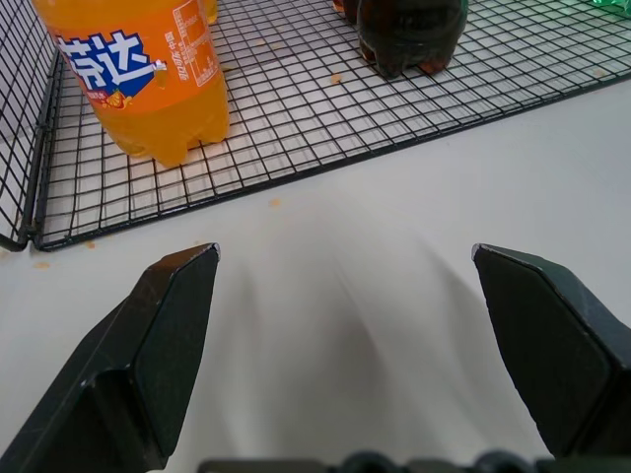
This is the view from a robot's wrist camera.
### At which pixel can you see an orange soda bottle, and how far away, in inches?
[143, 73], 6.3 inches

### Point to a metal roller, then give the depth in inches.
not in frame

